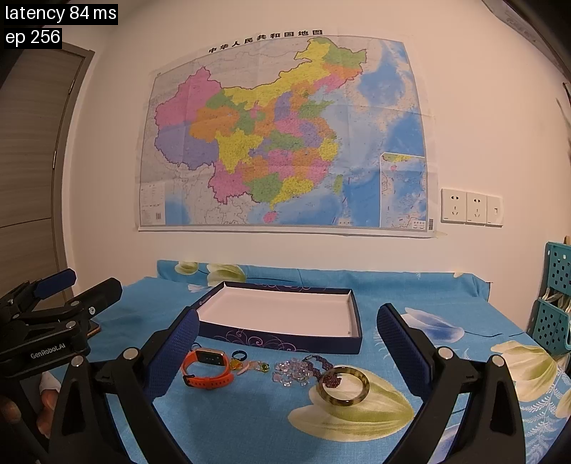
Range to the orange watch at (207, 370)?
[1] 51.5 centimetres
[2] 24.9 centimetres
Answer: 2
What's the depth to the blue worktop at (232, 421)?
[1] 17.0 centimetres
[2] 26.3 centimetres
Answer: 1
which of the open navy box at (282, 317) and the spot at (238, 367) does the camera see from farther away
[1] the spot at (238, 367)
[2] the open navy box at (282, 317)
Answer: 2
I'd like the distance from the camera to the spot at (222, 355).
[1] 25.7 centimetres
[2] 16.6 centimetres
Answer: 1
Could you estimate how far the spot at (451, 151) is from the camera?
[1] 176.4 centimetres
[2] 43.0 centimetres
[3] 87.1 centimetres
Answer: 2
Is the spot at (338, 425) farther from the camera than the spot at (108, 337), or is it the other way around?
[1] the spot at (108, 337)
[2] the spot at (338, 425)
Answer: 1
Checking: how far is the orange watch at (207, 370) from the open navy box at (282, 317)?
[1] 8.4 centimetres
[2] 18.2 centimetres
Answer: 2
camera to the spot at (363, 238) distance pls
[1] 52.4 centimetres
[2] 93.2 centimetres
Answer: 1
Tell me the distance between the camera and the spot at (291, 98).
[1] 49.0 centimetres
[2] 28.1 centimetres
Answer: 1
